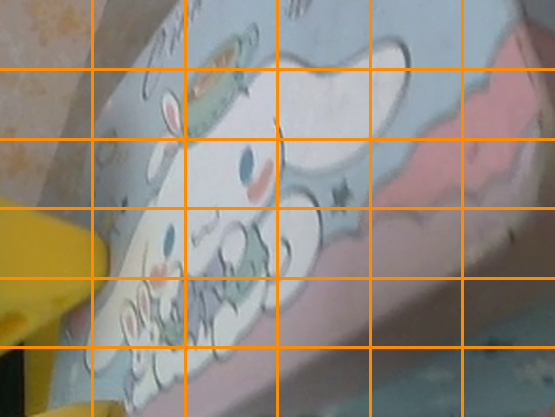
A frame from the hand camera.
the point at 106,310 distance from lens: 7.7in.
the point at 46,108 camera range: 28.3in.
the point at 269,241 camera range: 5.2in.
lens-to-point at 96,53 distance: 25.6in.
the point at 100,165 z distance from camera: 9.3in.
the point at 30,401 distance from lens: 10.7in.
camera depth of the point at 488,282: 3.6in.
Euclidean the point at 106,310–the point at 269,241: 3.1in.
